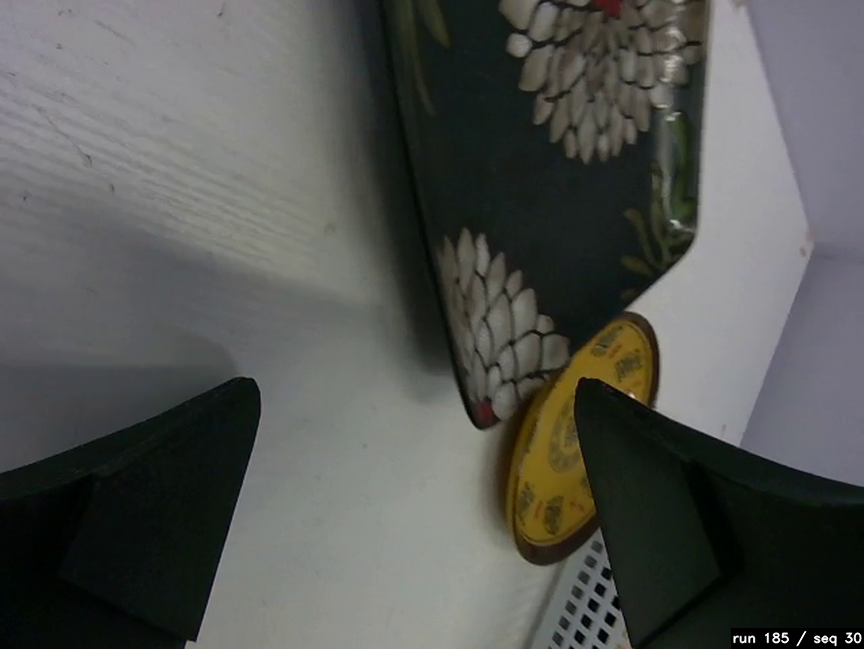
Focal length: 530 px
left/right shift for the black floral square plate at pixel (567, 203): 61 mm to the right.
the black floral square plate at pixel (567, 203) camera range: 220 mm.
